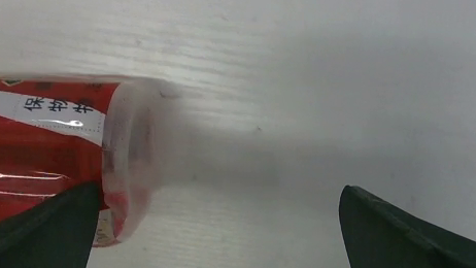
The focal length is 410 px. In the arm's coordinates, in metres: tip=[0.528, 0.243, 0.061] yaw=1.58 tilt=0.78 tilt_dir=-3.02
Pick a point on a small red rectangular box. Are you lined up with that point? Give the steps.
Small red rectangular box: pixel (4, 144)
Where the gripper would land if lowered vertically: (231, 171)
Gap right in the image ≈ -0.074 m
Gap up in the image ≈ 0.018 m
Image right, in the arm's axes = (cos(yaw), sin(yaw)) = (cos(1.58), sin(1.58)) = (-0.009, 1.000)
Image up, in the arm's axes = (-sin(yaw), cos(yaw)) = (-1.000, -0.009)
Move = gap right · image right + gap up · image up = -0.074 · (-0.009, 1.000) + 0.018 · (-1.000, -0.009) = (-0.017, -0.074) m
New position = tip + move = (0.528, 0.243) + (-0.017, -0.074) = (0.511, 0.169) m
Distance to move = √((-0.017)² + (-0.074)²) = 0.076 m
Lined up (within 0.02 m)? 0.076 ≥ 0.02, so no
